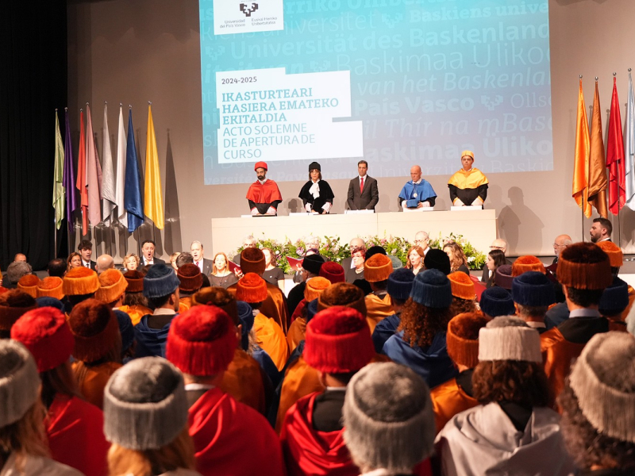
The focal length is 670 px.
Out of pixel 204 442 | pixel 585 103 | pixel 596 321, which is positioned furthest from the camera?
pixel 585 103

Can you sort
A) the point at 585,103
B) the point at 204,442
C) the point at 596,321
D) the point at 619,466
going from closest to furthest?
the point at 619,466 < the point at 204,442 < the point at 596,321 < the point at 585,103

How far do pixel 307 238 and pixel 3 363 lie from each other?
24.7 ft

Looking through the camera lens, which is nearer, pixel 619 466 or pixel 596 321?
pixel 619 466

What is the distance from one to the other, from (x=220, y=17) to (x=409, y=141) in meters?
3.89

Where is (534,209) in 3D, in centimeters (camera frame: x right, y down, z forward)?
(362, -47, 1115)

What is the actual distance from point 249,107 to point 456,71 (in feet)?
11.4

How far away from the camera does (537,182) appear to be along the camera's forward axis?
11.0 meters

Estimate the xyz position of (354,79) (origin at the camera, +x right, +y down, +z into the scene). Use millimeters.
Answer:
(622, -2669, 11281)

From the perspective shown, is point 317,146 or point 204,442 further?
point 317,146

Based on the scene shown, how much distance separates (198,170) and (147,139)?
106cm

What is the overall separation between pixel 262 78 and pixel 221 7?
4.77 ft

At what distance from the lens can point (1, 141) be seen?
10891mm

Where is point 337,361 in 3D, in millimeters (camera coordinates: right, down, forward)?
(59, 362, 1964)

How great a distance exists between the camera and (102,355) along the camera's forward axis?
8.25 ft

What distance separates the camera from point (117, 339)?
256 cm

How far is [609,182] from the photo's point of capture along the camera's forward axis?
1016cm

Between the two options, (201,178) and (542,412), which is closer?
(542,412)

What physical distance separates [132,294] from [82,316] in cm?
187

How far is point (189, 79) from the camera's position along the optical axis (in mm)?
12211

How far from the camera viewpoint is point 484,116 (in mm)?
10914

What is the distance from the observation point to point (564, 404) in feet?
4.40

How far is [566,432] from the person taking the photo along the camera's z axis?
1.33m
